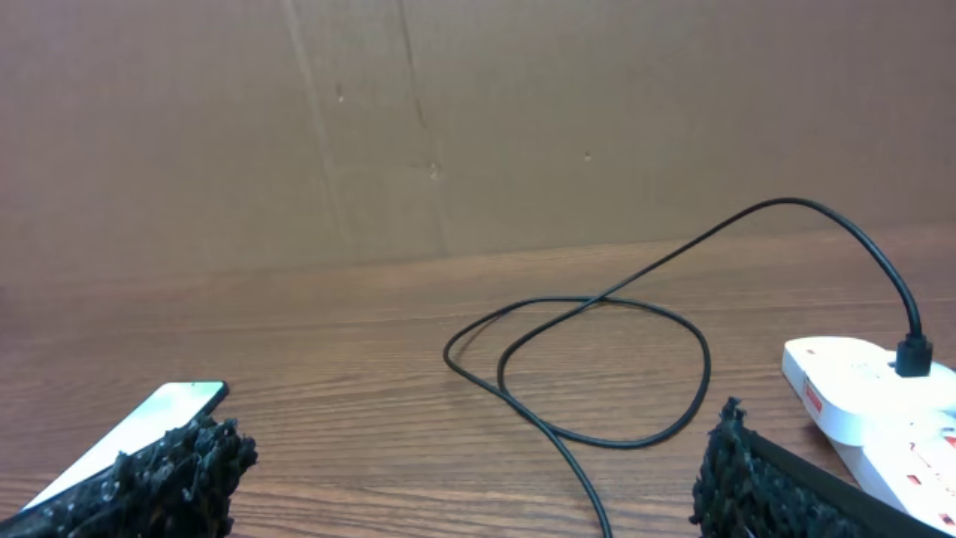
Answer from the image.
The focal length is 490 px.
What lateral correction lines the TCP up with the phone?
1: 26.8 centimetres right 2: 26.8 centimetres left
2
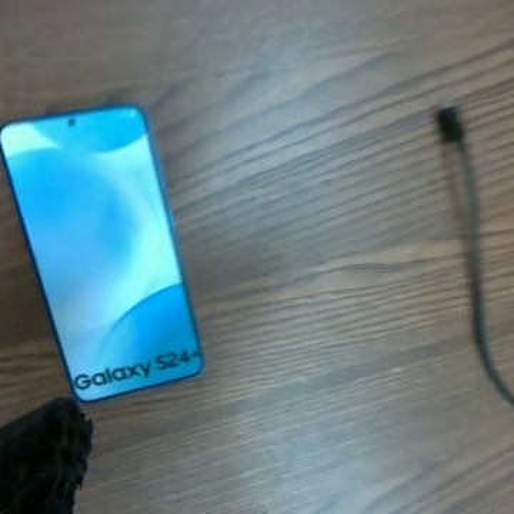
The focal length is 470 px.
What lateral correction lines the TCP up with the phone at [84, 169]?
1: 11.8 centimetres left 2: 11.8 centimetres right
1
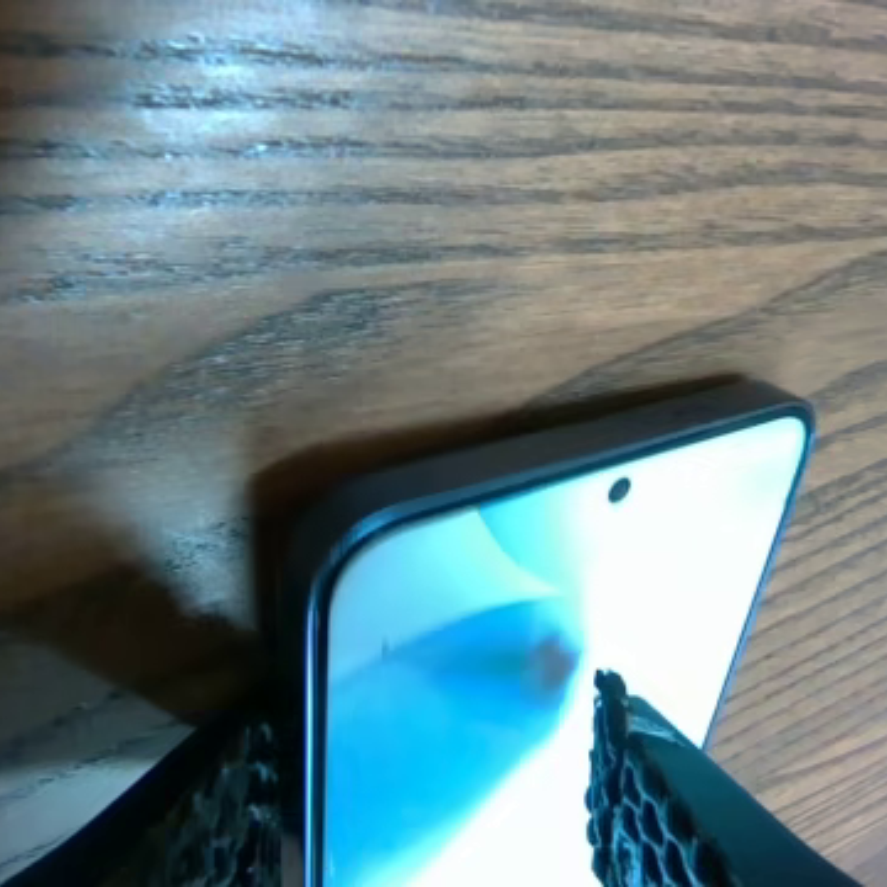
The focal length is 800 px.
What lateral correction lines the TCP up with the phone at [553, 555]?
1.3 centimetres right
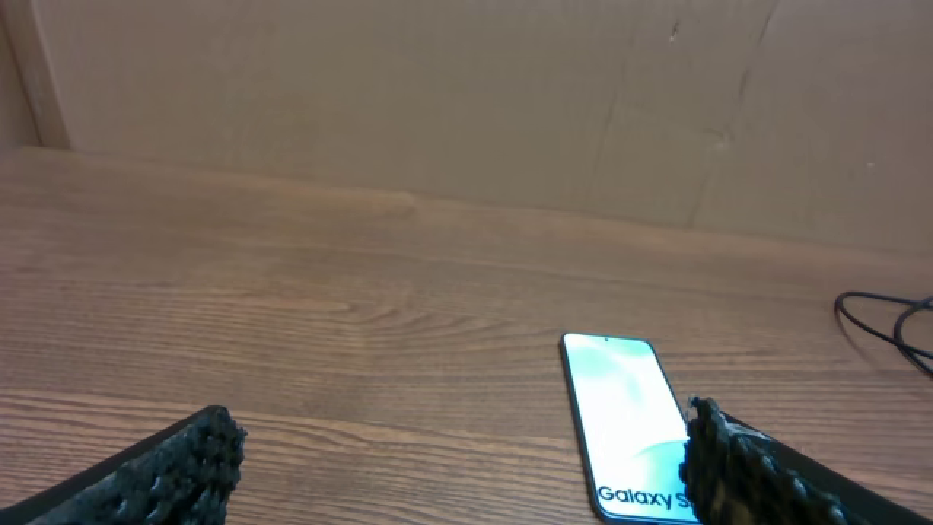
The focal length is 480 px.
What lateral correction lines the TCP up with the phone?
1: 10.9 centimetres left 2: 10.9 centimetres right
2
